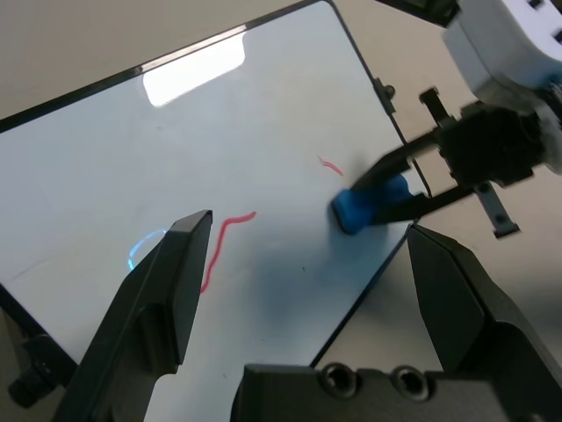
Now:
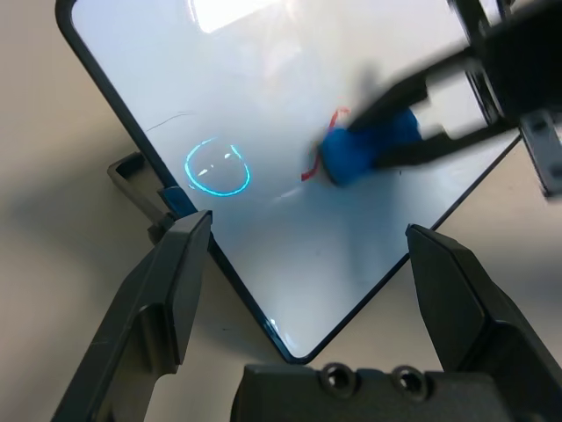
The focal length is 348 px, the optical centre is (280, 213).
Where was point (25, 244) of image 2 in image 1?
out of view
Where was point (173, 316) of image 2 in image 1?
on the gripper
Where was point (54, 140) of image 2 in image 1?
out of view
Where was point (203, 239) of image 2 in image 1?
on the gripper
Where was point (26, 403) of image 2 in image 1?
out of view
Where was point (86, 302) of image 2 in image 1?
out of view
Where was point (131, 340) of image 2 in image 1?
on the gripper
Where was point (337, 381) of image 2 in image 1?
on the gripper
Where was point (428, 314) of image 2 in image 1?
on the gripper
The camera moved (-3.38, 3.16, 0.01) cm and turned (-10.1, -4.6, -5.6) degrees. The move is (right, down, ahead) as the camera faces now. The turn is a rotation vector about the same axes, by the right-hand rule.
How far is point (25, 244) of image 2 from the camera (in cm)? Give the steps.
In image 1: out of view, so can't triangulate
Estimated depth ≈ 20.3 cm
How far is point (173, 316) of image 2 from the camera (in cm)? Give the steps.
In image 1: it moves with the camera, so can't triangulate
Estimated depth ≈ 8.0 cm
